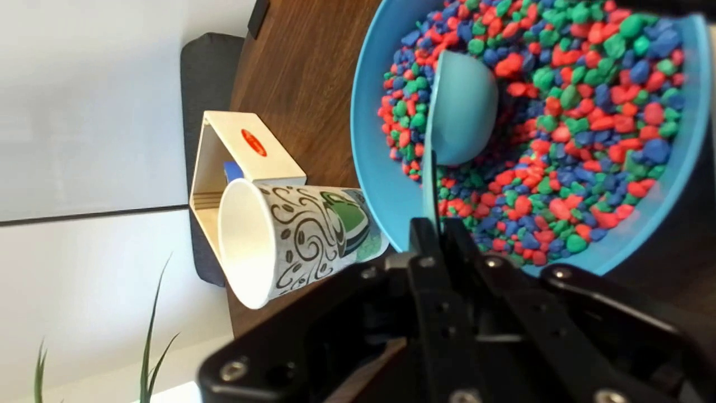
1. Work out how far the blue measuring spoon located at (464, 112) is from the camera's viewpoint.
About 18.5 centimeters.
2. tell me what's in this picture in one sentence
a black gripper holds a blue scoop over a blue bowl of red, green and blue pebbles, with a patterned paper cup and a small open box beside it on a dark wooden table.
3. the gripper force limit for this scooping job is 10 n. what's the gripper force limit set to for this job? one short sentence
the gripper force limit is 10 n.
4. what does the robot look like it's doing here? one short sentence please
it seems to be scooping small coloured stones with a scoop held in the gripper.
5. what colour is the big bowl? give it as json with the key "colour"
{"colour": "blue"}
